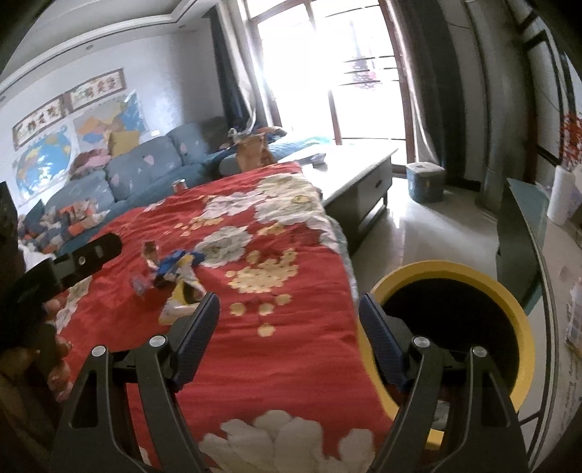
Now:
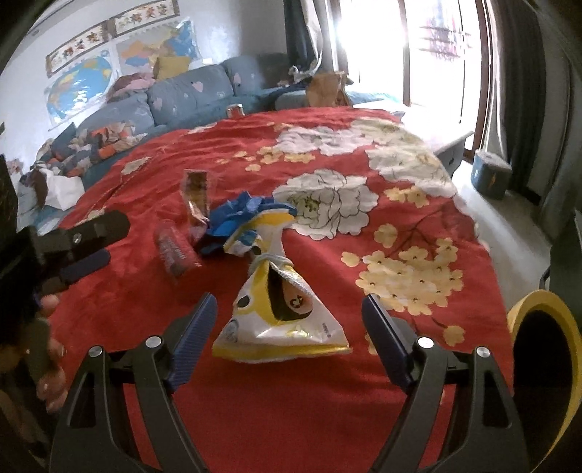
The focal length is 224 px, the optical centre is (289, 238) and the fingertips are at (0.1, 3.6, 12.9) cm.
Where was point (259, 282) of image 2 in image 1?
[177, 289]
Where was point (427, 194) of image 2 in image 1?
[285, 225]
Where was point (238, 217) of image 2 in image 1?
[169, 261]
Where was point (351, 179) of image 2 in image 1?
[240, 229]
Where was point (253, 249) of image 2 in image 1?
[176, 275]
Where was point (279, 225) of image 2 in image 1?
[189, 262]
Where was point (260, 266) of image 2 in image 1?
[178, 282]
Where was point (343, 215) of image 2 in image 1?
[231, 252]
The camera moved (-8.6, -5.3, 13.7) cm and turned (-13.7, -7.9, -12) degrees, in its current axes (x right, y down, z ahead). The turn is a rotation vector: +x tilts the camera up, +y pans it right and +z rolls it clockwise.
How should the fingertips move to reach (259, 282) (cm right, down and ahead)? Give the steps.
Same point in image 1: (177, 289)
Lens distortion: noticeable, but triangulation still works here
With the camera's turn undone = (177, 289) rotated by (13.7, 7.9, 12) degrees = (212, 214)
Parallax in y = 214 − 282 = -68 px
Pixels from centre = 214 − 238 = -24 px
Depth = (focal length × move down − pixels from centre × move ahead) / parallax = (224 × (-5.3) − (-24) × 13.7) / (-68) = (-1187.2 − (-328.8)) / (-68) = -858.4 / (-68) = 12.6 cm
Right of the camera = (x − centre x) × depth / focal length = (259 − 289) × 12.6 / 224 = -1.7 cm
Down from the camera = (y − centre y) × depth / focal length = (282 − 238) × 12.6 / 224 = 2.5 cm
Offset = (right, down, depth) − fingertips = (-1.7, 2.5, 12.6) − (0.1, 3.6, 12.9) = (-1.8, -1.1, -0.3) cm
Is that point where the fingertips would close? maybe
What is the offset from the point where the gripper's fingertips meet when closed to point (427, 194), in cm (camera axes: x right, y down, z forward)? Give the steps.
Same point in image 1: (285, 225)
Lens distortion: too large to triangulate
Estimated depth ≈ 19.3 cm
Right of the camera ≈ 14.1 cm
Down from the camera ≈ -4.5 cm
Offset = (right, down, depth) − fingertips = (14.1, -4.5, 19.3) − (0.1, 3.6, 12.9) = (14.0, -8.1, 6.4) cm
Is that point where the fingertips would close? no
